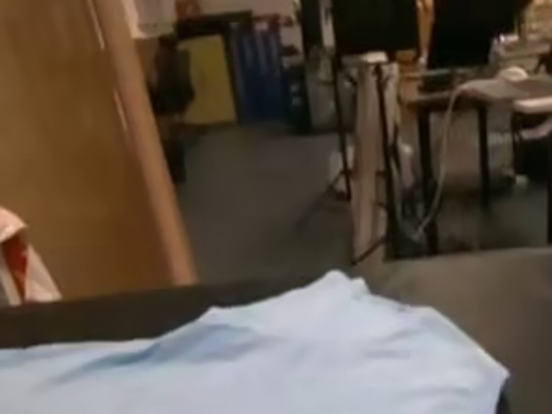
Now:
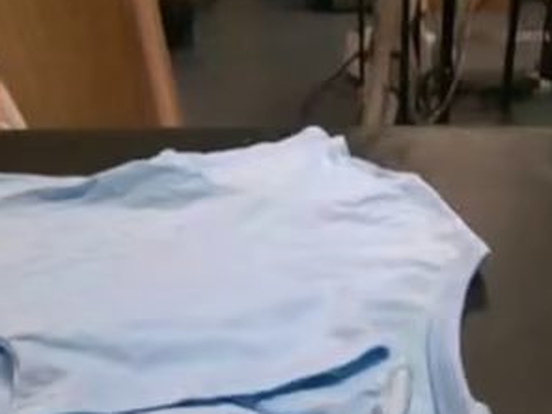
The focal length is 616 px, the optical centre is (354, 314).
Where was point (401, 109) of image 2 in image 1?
[391, 221]
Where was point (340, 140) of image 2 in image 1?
[359, 282]
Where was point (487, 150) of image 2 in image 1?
[488, 276]
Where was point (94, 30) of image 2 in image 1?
[104, 185]
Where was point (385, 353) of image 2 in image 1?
out of view
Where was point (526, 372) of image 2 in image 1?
out of view
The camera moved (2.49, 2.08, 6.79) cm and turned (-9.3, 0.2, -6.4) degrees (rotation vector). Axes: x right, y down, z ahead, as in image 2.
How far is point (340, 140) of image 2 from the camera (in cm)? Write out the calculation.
Match in image 1: (359, 282)
Lens distortion: small
Without the rotation = (359, 282) rotated by (9.3, -0.2, 6.4) degrees = (366, 181)
Disparity in y = 181 - 140 = 41 px
Pixels from centre = 181 - 314 = -133 px
Depth = (focal length × move down - pixels from centre × move ahead) / disparity = (616 × 2.08 - (-133) × 6.79) / 41 = (1281.28 - (-903.07)) / 41 = 2184.35 / 41 = 53.3 cm
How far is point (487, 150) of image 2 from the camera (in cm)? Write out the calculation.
Match in image 1: (488, 276)
Lens distortion: small
Without the rotation = (488, 276) rotated by (9.3, -0.2, 6.4) degrees = (498, 190)
Disparity in y = 190 - 150 = 40 px
Pixels from centre = 190 - 314 = -124 px
Depth = (focal length × move down - pixels from centre × move ahead) / disparity = (616 × 2.08 - (-124) × 6.79) / 40 = (1281.28 - (-841.96)) / 40 = 2123.24 / 40 = 53.1 cm
